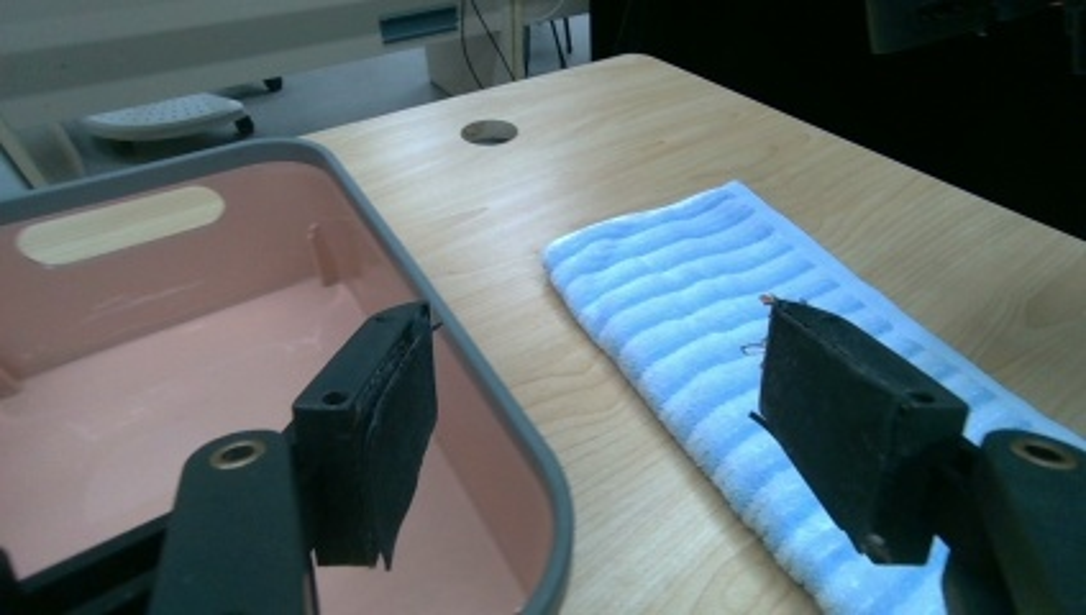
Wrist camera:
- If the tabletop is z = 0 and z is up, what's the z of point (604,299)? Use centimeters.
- 1.7 centimeters
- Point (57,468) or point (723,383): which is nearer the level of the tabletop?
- Point (57,468)
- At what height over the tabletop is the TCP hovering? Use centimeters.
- 13.7 centimeters
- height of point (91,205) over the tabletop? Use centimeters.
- 7.9 centimeters
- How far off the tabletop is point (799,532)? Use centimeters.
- 1.8 centimeters
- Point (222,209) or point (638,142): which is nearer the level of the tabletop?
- Point (638,142)
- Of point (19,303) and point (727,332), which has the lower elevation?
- Point (727,332)
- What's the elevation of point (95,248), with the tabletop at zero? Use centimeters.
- 5.0 centimeters
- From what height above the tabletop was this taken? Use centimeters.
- 22.0 centimeters
